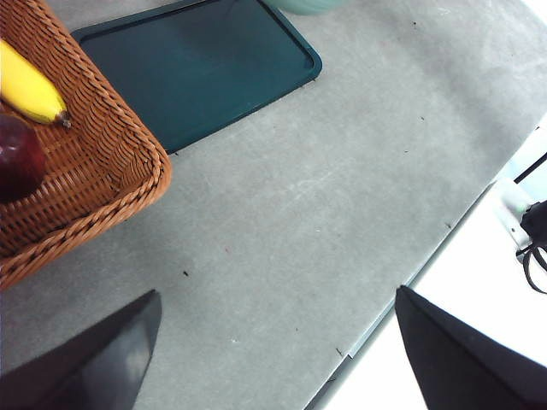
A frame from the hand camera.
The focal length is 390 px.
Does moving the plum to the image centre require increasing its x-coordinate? yes
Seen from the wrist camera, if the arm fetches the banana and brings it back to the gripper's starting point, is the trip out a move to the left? yes
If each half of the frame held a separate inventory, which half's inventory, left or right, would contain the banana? left
